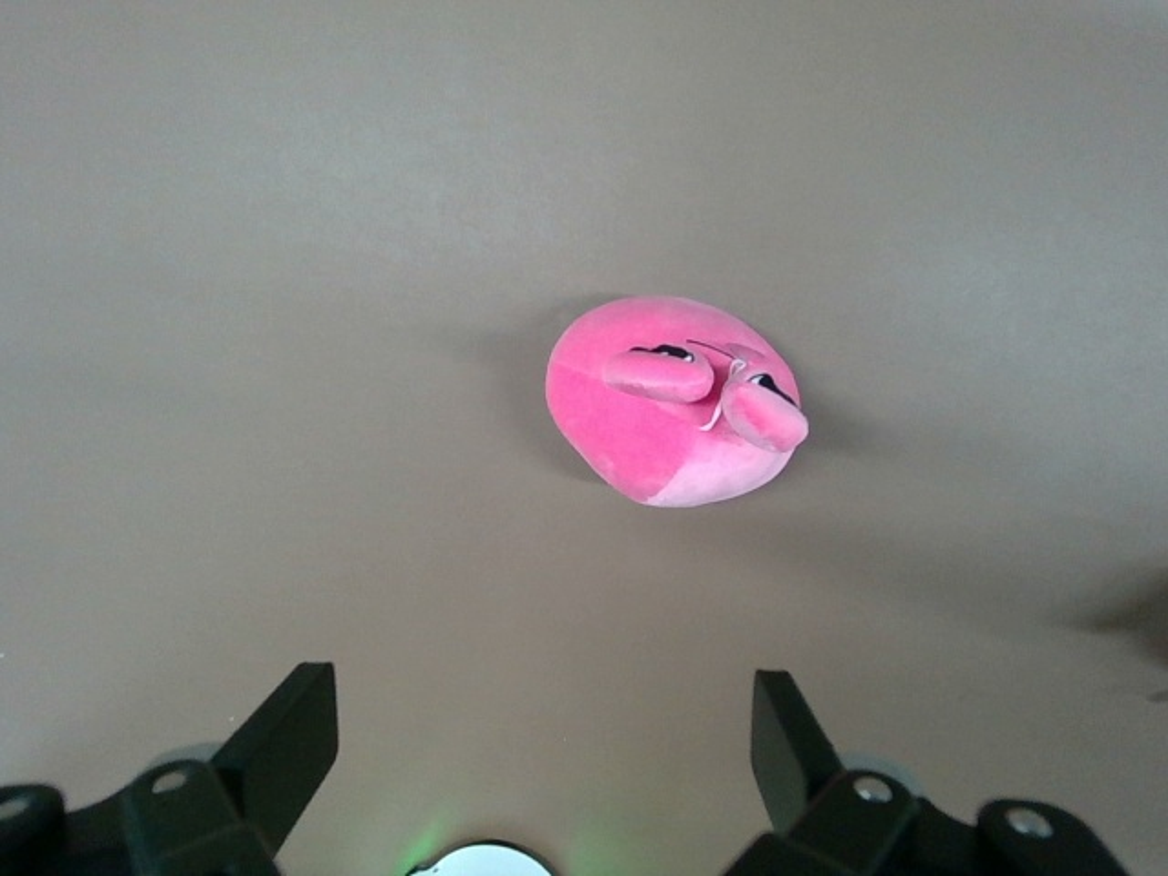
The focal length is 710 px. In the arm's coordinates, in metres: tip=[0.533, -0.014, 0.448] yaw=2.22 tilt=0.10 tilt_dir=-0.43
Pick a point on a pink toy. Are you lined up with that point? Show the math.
Pink toy: at (674, 404)
Spot straight below the gripper: (618, 472)
Error right in the image: about 0.037 m
Error up in the image: about 0.049 m
Image right, in the arm's axes = (cos(yaw), sin(yaw)) = (cos(2.22), sin(2.22)) = (-0.605, 0.797)
Image up, in the arm's axes = (-sin(yaw), cos(yaw)) = (-0.797, -0.605)
Move = error right * image right + error up * image up = 0.037 * (-0.605, 0.797) + 0.049 * (-0.797, -0.605) = (-0.061, 0.000) m
New position = tip + move = (0.533, -0.014) + (-0.061, 0.000) = (0.472, -0.014) m
Distance to move = sqrt((-0.061)^2 + 0.000^2) = 0.061 m
Lined up (within 0.02 m)? 0.061 >= 0.02, so no
